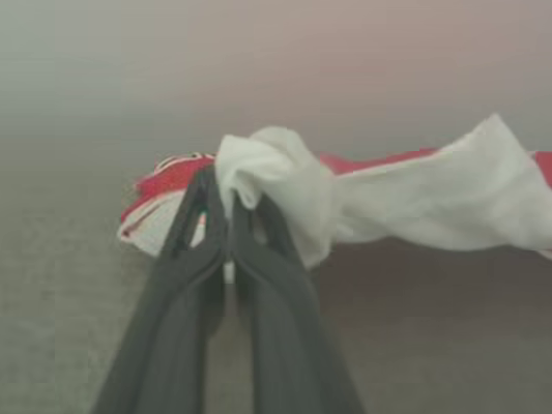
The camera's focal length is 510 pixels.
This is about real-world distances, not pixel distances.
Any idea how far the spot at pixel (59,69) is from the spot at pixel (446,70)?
About 0.335 meters
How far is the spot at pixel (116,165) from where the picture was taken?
About 0.273 meters
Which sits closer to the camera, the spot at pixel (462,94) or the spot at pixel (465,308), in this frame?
The spot at pixel (465,308)
